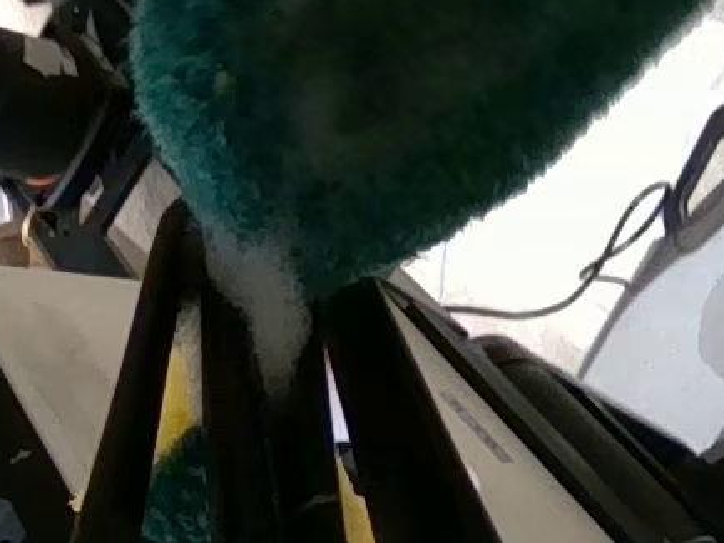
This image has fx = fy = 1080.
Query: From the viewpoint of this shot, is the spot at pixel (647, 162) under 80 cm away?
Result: no
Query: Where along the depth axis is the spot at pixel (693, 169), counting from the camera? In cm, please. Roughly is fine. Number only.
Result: 111
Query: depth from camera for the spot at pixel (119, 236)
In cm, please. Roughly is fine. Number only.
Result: 63
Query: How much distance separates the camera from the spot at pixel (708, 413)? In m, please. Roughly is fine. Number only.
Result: 1.14
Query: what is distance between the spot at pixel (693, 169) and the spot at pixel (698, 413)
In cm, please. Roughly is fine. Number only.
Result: 24
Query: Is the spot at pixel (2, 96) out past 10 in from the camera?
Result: yes
